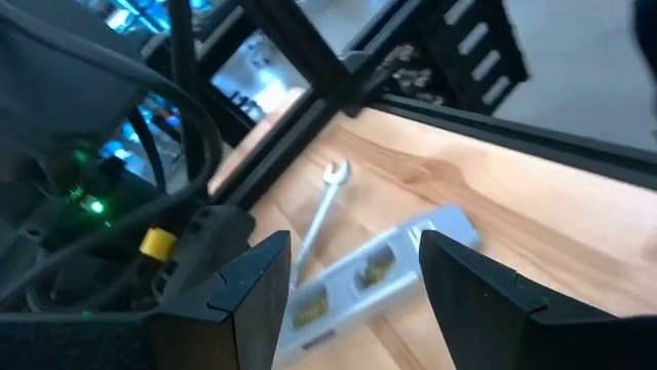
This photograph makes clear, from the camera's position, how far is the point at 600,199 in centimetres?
15.9

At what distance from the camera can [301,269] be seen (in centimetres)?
26.8

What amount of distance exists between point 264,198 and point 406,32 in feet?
0.837

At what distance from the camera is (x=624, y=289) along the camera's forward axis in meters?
0.134

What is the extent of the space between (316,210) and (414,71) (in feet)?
0.740

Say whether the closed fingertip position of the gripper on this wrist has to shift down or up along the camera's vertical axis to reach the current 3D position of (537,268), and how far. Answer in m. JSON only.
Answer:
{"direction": "down", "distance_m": 0.020}

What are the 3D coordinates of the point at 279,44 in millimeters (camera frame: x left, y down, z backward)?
(53, -148, -341)

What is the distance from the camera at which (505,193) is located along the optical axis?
0.194 m

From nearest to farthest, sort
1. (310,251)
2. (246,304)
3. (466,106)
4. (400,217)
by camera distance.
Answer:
(246,304) < (400,217) < (310,251) < (466,106)

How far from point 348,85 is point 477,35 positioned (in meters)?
0.192

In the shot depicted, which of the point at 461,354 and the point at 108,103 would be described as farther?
the point at 108,103

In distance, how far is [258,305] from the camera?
0.069 meters

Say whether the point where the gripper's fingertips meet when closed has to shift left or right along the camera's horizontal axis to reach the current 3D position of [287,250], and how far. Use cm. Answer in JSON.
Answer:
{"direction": "left", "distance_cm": 2.2}

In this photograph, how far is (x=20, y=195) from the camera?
16.2 cm

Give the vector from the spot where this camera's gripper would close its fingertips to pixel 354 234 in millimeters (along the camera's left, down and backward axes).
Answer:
(-8, 16, -145)

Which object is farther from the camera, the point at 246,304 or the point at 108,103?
the point at 108,103

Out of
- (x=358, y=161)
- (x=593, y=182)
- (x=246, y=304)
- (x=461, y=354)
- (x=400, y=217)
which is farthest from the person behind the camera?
(x=358, y=161)

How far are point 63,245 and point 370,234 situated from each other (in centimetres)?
18.3

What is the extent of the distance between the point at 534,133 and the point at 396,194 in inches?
3.84

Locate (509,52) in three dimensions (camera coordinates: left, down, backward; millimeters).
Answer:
(-245, -185, -452)

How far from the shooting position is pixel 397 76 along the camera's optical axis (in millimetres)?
395

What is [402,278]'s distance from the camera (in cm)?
18.9

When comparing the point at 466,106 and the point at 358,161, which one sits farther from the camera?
the point at 466,106

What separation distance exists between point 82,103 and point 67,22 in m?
0.037

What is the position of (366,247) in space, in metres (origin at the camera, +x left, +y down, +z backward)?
(-0.023, 0.038, -0.217)

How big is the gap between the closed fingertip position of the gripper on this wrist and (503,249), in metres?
0.105

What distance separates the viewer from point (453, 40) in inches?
16.23
